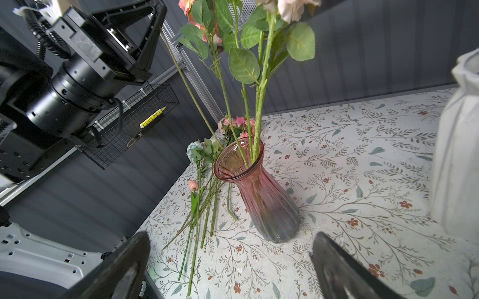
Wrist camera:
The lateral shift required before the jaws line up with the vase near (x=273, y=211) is 8.4 centimetres right.
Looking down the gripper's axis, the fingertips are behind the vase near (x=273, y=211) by 17.0 centimetres.
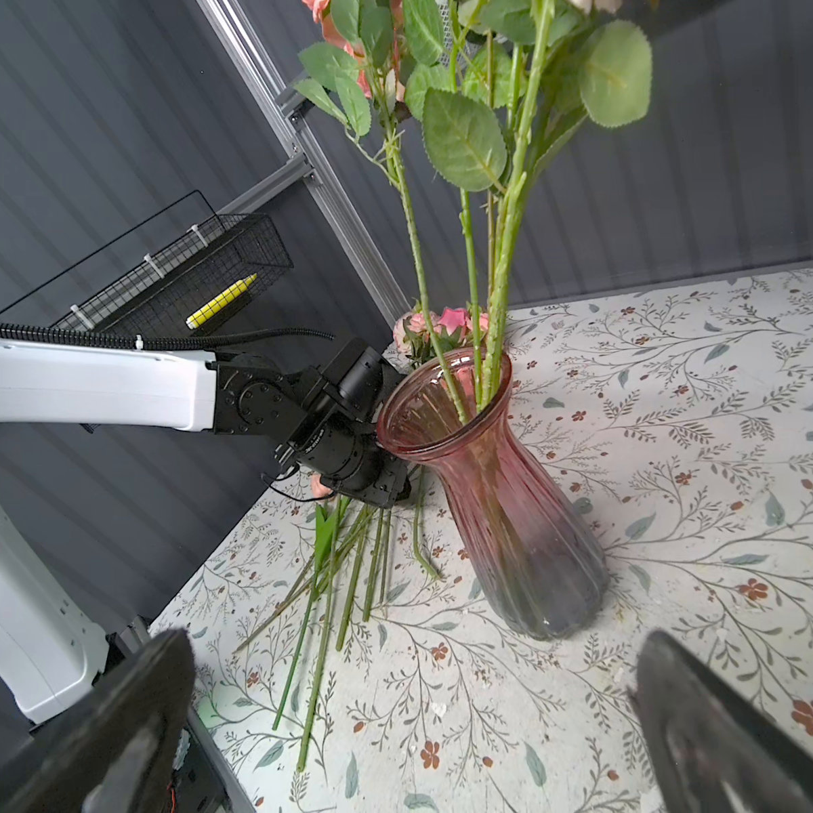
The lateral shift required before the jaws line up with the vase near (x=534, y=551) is 8.8 centimetres right.
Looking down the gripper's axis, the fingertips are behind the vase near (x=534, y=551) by 17.9 centimetres.
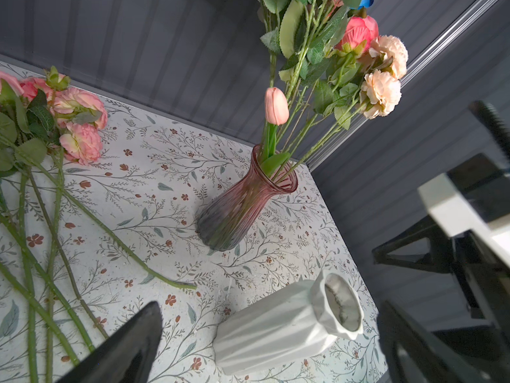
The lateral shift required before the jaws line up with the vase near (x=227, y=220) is 7.4 centimetres left.
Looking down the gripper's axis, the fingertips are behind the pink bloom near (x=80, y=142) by 30.1 centimetres.
